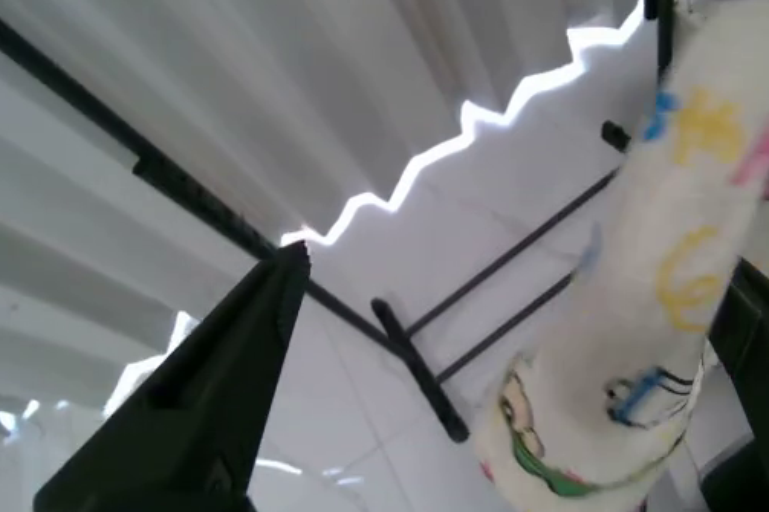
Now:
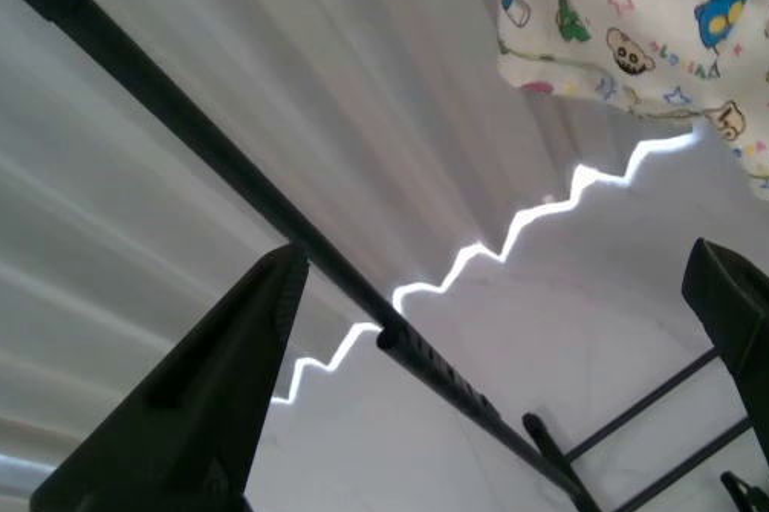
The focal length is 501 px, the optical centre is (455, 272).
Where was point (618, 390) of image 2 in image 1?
[454, 274]
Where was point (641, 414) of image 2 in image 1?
[471, 292]
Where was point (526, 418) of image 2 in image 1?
[374, 302]
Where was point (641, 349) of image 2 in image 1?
[476, 237]
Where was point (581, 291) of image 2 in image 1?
[428, 188]
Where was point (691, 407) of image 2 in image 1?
[513, 283]
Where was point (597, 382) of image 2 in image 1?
[437, 268]
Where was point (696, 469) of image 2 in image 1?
[512, 333]
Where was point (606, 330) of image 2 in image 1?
[448, 223]
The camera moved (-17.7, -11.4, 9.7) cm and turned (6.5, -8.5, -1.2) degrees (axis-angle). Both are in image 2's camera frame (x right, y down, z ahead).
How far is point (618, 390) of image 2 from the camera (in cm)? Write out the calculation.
Same point in image 1: (454, 274)
Lens distortion: small
With the camera's turn undone = (454, 274) rotated by (-6.5, 8.5, 1.2) degrees = (529, 332)
Shift in x = 529 - 618 = -89 px
Pixels from centre = 529 - 455 = 74 px
Depth = (focal length × move right - pixels from centre × move ahead) / shift = (501 × (-17.7) - 74 × 9.7) / (-89) = (-8867.7 - 717.8) / (-89) = -9585.5 / (-89) = 107.7 cm
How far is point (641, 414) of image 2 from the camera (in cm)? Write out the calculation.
Same point in image 1: (471, 292)
Lens distortion: small
With the camera's turn undone = (471, 292) rotated by (-6.5, 8.5, 1.2) degrees = (546, 351)
Shift in x = 546 - 641 = -95 px
Pixels from centre = 546 - 455 = 91 px
Depth = (focal length × move right - pixels from centre × move ahead) / shift = (501 × (-17.7) - 91 × 9.7) / (-95) = (-8867.7 - 882.7) / (-95) = -9750.4 / (-95) = 102.6 cm
